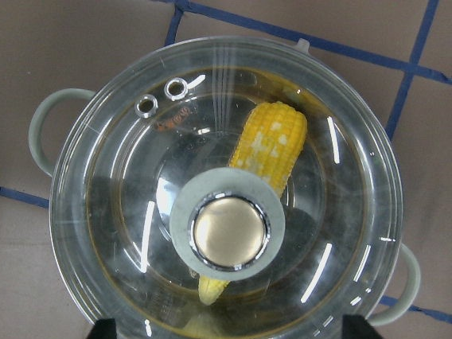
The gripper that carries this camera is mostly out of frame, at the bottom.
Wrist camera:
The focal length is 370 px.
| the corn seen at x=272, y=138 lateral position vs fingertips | right 0.04 m |
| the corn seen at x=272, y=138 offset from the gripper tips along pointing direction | 0.14 m |
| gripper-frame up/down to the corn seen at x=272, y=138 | up 0.08 m |
